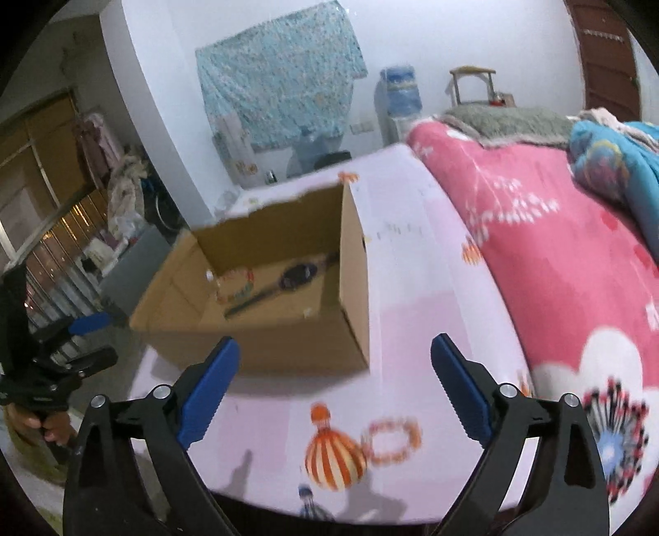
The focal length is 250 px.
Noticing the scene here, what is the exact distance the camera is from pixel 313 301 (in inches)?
13.38

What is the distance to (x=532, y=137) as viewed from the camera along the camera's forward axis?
0.452 metres

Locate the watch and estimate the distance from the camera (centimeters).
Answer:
(288,280), 36.7 centimeters

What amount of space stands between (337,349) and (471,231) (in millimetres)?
266

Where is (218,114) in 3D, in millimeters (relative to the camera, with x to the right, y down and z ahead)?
(-974, -1291, 1635)

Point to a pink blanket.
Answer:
(556, 256)

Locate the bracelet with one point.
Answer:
(237, 285)

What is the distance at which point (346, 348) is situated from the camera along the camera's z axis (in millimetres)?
210

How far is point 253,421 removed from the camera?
0.770 ft

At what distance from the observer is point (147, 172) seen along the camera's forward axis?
1.501 metres

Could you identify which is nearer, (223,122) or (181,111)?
(181,111)

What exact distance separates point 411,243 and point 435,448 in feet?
0.899

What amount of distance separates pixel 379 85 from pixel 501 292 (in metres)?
1.903

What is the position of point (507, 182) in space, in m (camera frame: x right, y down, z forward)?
(0.301, -0.155, 0.353)

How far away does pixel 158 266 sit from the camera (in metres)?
1.342

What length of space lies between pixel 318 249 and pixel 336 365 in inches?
8.35

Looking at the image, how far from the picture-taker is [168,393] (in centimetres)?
6.3

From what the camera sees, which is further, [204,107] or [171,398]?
[204,107]

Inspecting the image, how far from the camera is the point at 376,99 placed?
1599mm
